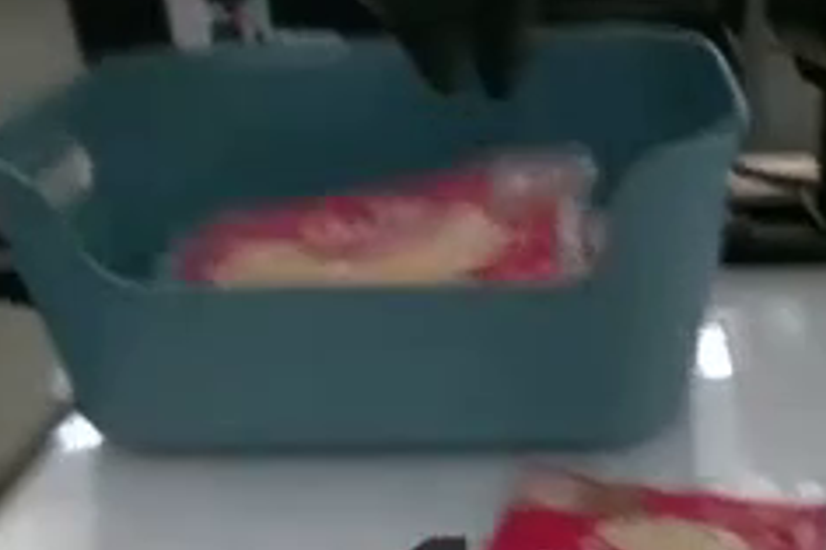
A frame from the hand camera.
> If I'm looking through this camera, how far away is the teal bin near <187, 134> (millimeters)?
513mm
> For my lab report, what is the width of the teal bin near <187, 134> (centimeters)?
23.8cm
